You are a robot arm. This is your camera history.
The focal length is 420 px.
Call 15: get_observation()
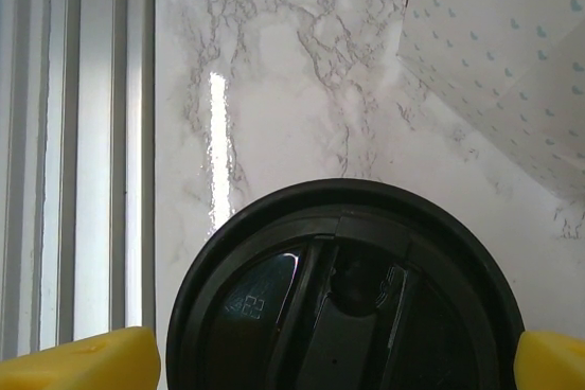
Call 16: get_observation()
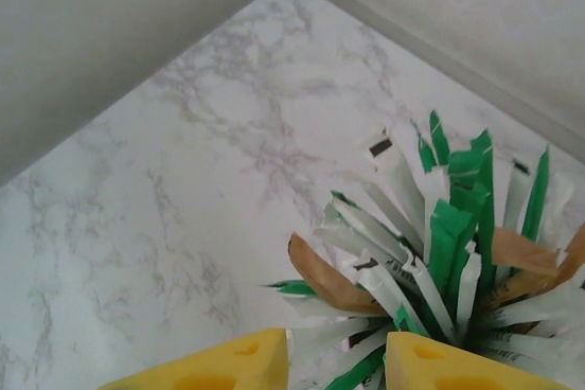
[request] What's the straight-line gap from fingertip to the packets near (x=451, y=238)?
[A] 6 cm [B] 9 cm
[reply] B
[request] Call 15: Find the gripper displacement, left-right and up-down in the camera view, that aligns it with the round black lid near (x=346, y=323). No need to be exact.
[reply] 0 cm to the right / 1 cm up.
